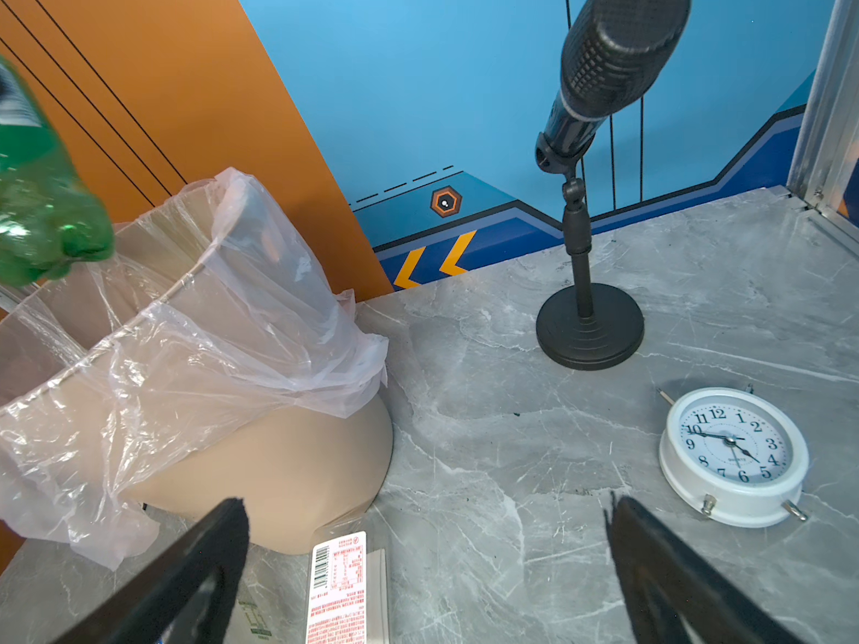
To aim the arm at the white carton at <347, 584>, jog it 6.2 cm left and 23.9 cm down.
In the left-right direction, the white clock at <732, 453> is displaced from the claw by 22.7 cm right.
The z-distance from the camera to the white carton at <347, 584> is 30.1 cm.
To reach the microphone stand at <587, 329>, the hand has to go right.
